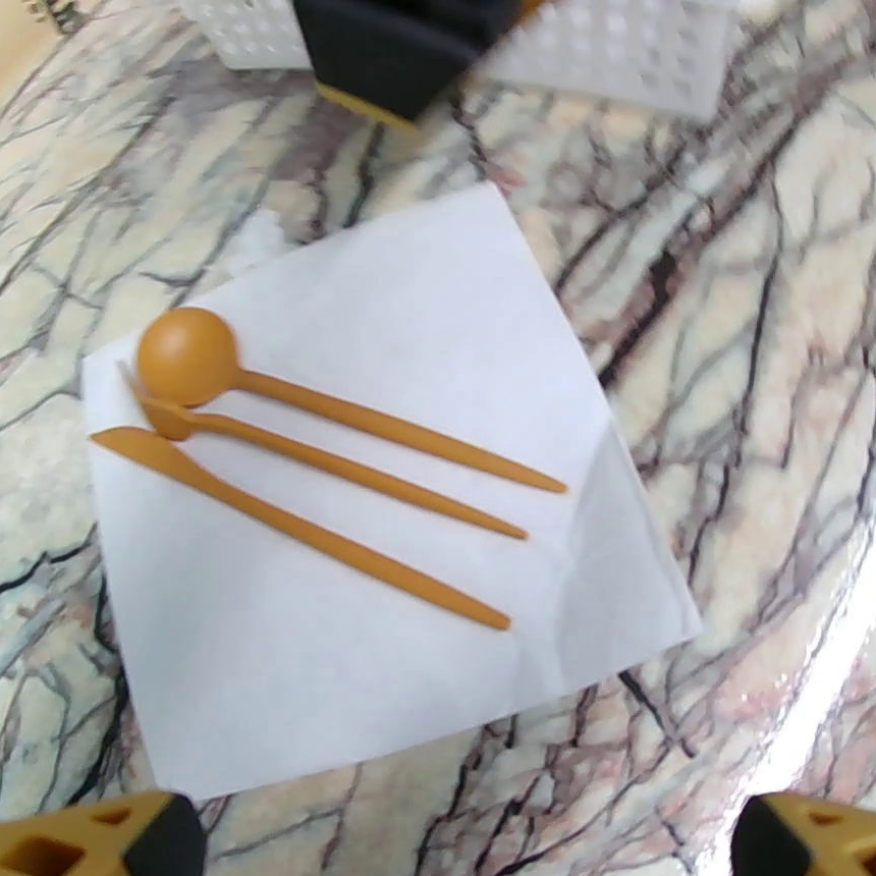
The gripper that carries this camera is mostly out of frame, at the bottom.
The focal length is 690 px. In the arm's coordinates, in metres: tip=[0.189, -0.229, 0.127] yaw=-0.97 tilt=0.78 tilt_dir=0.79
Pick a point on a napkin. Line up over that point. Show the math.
Napkin: at (272, 664)
Where the gripper would land: (505, 749)
Offset right in the image ≈ -0.079 m
Offset up in the image ≈ 0.028 m
Image right, in the arm's axes = (cos(yaw), sin(yaw)) = (cos(-0.97), sin(-0.97)) = (0.565, -0.825)
Image up, in the arm's axes = (-sin(yaw), cos(yaw)) = (0.825, 0.565)
Move = offset right × image right + offset up × image up = -0.079 × (0.565, -0.825) + 0.028 × (0.825, 0.565) = (-0.022, 0.081) m
New position = tip + move = (0.189, -0.229) + (-0.022, 0.081) = (0.167, -0.148) m
Length of the move = √((-0.022)² + 0.081²) = 0.084 m
Lined up already (within 0.02 m)? 0.084 ≥ 0.02, so no
